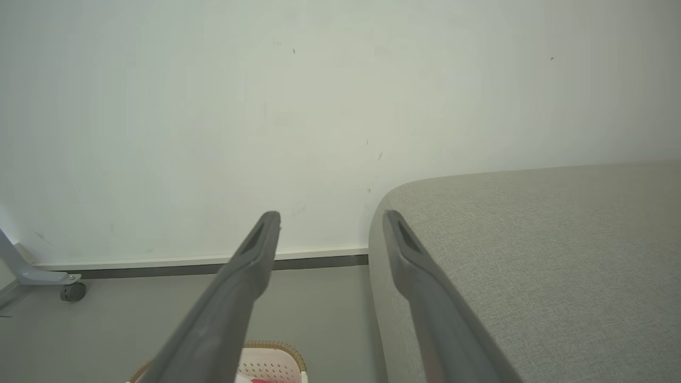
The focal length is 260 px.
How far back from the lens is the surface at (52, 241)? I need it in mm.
762 mm or so.

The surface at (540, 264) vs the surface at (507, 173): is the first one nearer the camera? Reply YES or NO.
YES.

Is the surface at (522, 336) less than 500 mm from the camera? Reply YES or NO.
YES.

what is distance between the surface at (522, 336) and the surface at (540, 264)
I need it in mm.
About 96 mm, straight-line.

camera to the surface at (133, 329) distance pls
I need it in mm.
It's 658 mm away.

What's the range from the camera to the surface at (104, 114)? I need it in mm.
Maybe 592 mm.

